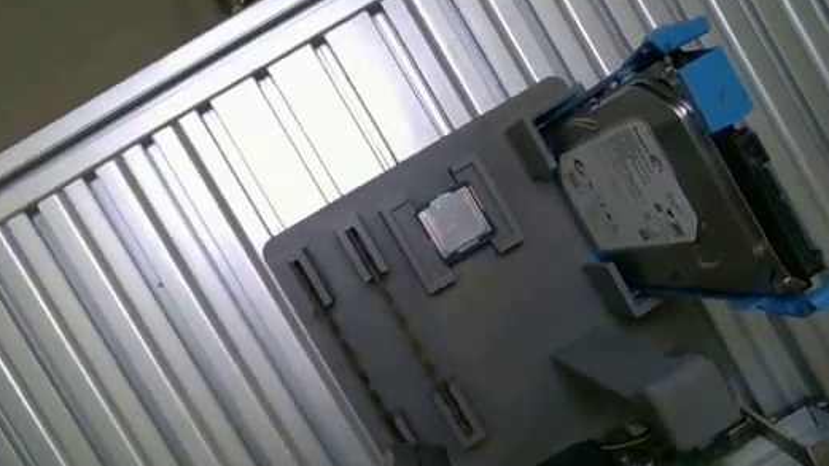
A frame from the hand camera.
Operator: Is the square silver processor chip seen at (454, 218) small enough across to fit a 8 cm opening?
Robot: Yes
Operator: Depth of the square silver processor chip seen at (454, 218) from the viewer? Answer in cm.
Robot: 35.9 cm
